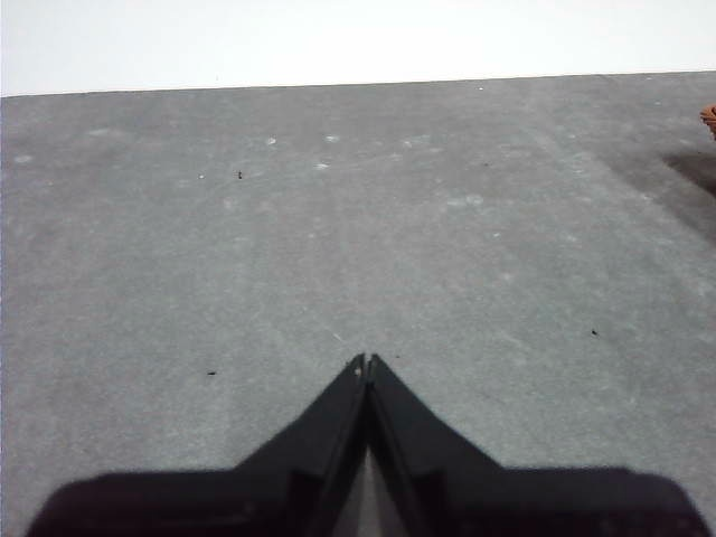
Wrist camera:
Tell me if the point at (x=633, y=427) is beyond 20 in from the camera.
no
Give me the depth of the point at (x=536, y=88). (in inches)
~26.7 in
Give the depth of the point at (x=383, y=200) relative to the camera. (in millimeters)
~423 mm
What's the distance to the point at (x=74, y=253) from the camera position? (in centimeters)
~35.2 cm
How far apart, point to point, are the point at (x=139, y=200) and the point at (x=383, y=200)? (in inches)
~7.8 in
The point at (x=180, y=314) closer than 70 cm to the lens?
yes
